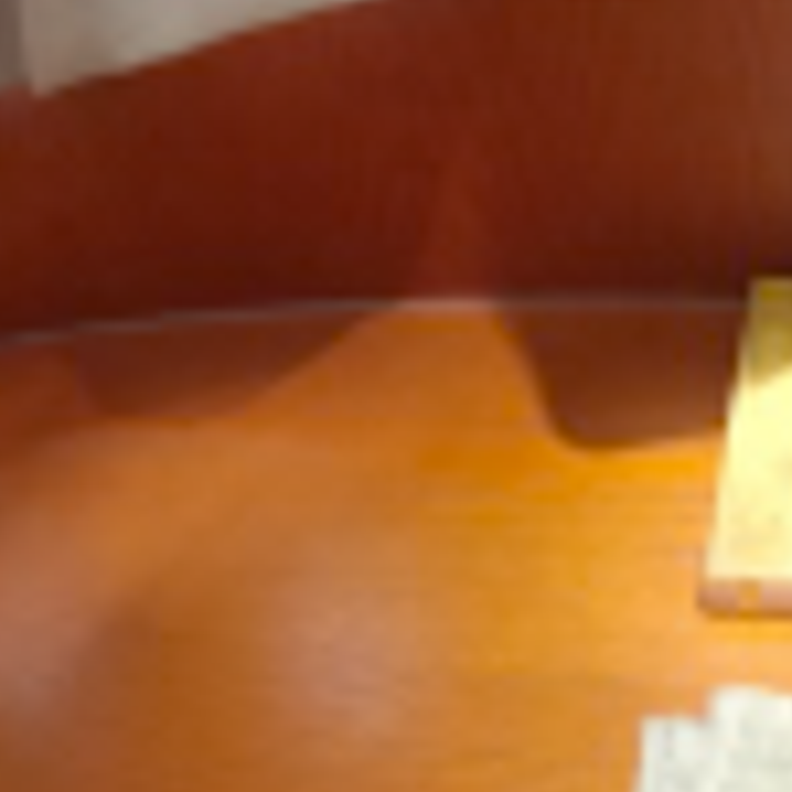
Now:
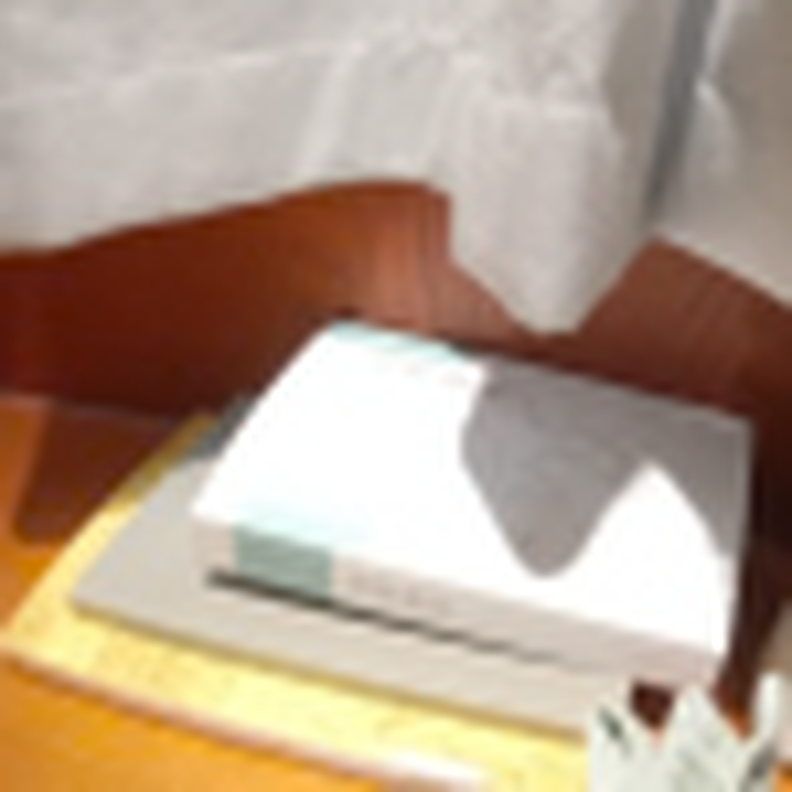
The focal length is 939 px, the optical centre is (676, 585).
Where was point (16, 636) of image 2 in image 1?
[726, 559]
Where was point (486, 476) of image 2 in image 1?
out of view
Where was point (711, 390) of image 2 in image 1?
out of view
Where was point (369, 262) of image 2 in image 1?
out of view
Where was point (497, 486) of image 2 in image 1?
out of view
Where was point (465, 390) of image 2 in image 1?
out of view
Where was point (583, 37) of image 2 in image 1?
out of view
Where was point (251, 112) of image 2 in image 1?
out of view
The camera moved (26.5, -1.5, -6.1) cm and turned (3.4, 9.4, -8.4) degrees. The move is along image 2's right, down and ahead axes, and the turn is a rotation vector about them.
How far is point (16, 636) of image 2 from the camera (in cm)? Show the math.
Match in image 1: (726, 559)
Lens distortion: too large to triangulate
Depth ≈ 34.4 cm
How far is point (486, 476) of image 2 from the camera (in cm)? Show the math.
Match in image 1: out of view, so can't triangulate
Depth ≈ 39.1 cm
